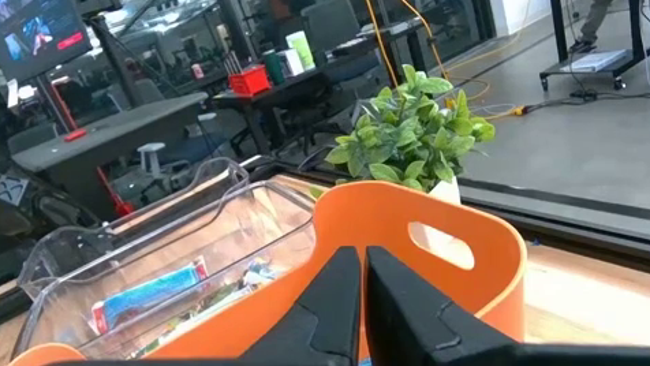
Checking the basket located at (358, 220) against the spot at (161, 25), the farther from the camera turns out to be the spot at (161, 25).
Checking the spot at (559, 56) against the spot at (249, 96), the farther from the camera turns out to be the spot at (559, 56).
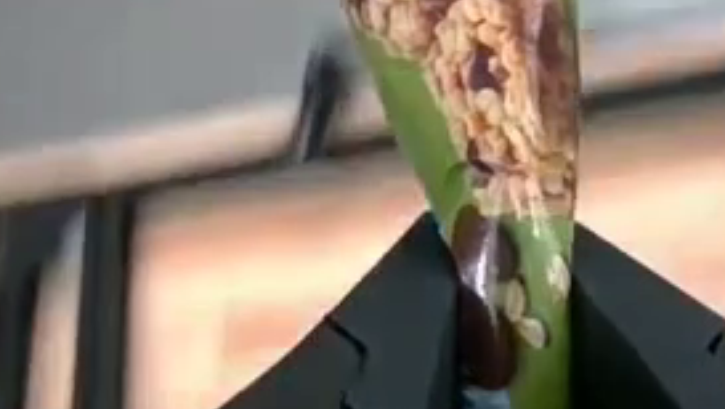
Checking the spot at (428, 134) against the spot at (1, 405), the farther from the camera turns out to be the spot at (1, 405).
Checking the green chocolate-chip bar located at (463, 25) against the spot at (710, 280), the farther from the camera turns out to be the spot at (710, 280).
